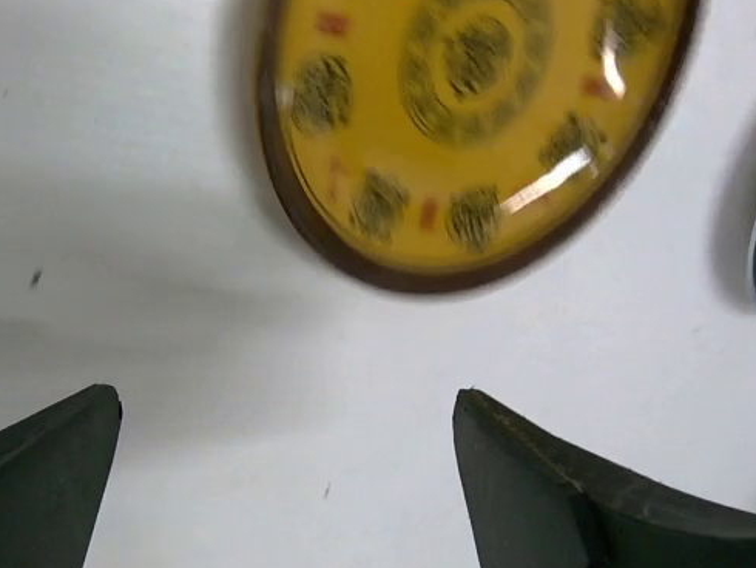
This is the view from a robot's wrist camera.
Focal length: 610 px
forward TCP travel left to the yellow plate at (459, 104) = 3.8 inches
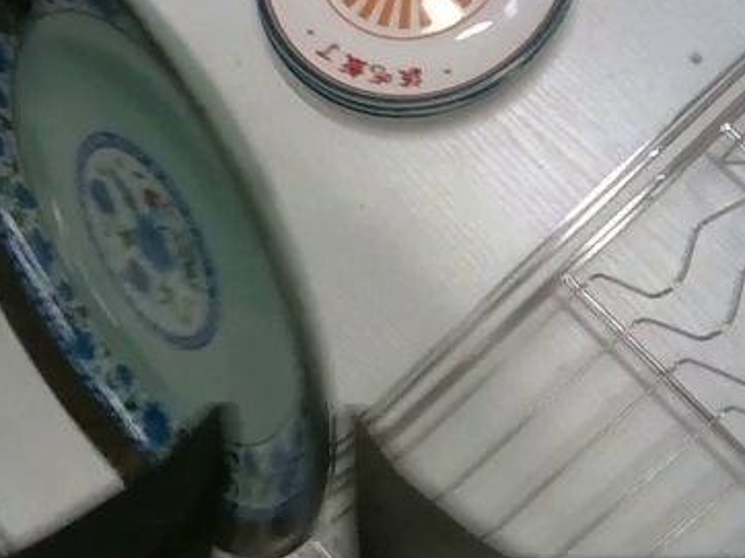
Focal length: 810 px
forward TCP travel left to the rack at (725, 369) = 6.7 inches
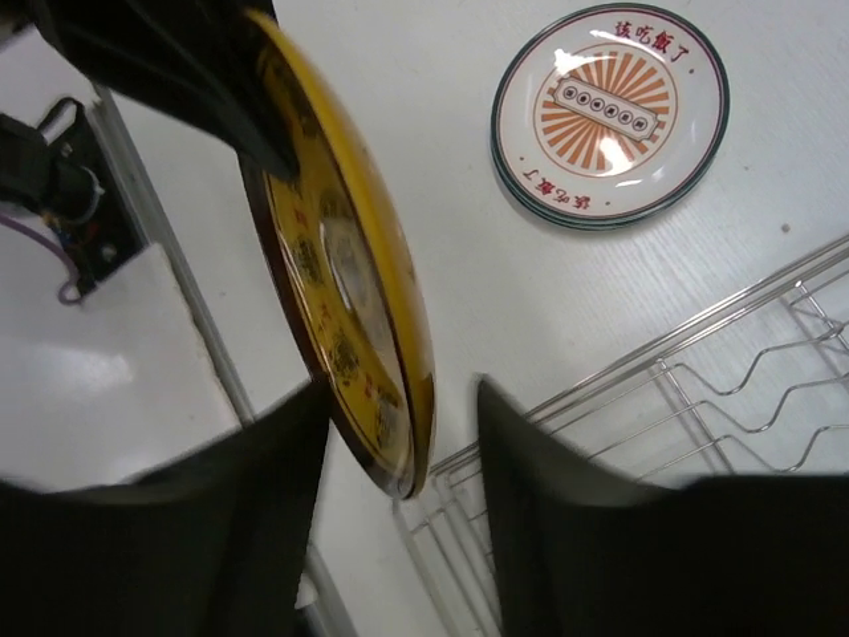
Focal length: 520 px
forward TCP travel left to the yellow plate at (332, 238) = 2.7 inches
